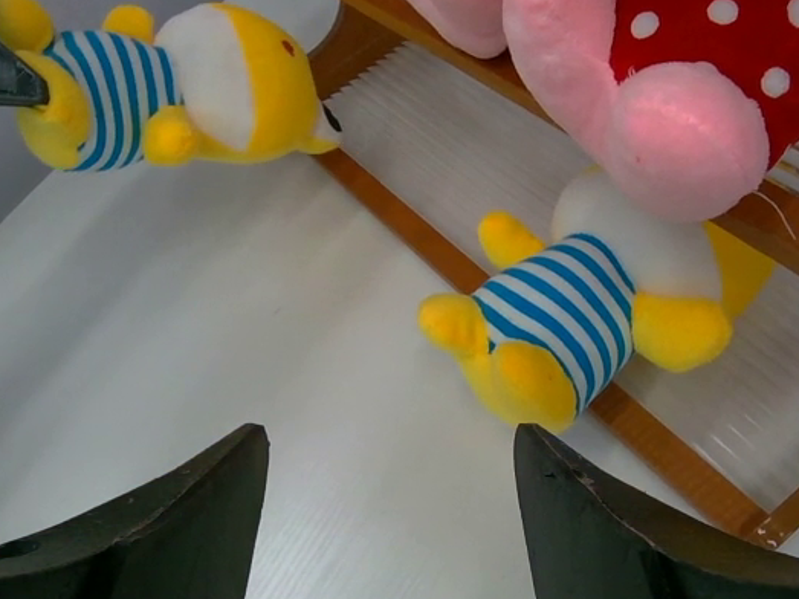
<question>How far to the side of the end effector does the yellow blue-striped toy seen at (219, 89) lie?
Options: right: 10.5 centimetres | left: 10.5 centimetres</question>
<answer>left: 10.5 centimetres</answer>
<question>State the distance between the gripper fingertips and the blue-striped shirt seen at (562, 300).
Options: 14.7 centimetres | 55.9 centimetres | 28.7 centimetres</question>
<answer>14.7 centimetres</answer>
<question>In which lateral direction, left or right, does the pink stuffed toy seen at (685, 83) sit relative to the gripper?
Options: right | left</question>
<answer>right</answer>
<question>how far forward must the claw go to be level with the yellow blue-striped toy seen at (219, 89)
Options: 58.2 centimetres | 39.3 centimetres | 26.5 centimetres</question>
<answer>26.5 centimetres</answer>
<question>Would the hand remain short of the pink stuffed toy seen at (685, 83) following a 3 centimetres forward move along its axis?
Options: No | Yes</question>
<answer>Yes</answer>
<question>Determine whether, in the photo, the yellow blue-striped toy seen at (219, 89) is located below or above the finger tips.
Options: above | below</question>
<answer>above</answer>
